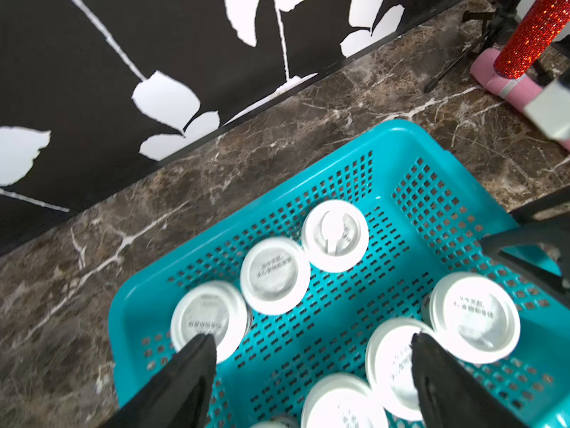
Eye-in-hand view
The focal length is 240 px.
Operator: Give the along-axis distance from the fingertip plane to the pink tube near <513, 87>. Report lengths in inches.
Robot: around 12.8 inches
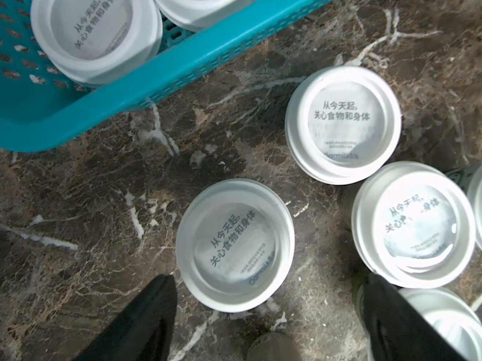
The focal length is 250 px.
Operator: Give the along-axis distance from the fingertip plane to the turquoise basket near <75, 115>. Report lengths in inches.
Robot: around 1.9 inches
